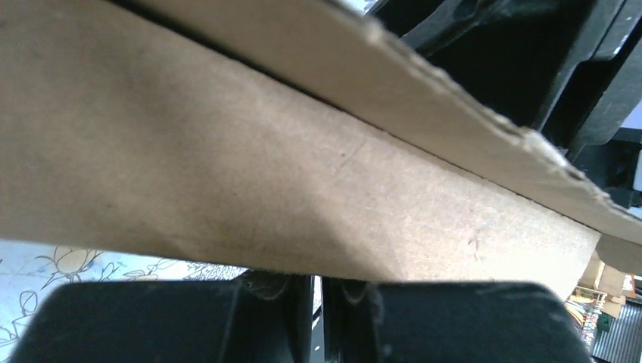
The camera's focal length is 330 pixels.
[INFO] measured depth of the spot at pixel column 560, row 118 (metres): 0.107
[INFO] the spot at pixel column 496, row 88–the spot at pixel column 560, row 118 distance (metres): 0.027
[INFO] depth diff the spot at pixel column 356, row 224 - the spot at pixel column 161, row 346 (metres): 0.042
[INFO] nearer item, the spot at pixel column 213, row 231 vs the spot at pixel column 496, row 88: spot at pixel column 213, row 231
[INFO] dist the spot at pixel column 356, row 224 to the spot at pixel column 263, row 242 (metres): 0.020
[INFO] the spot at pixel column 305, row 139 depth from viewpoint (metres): 0.064
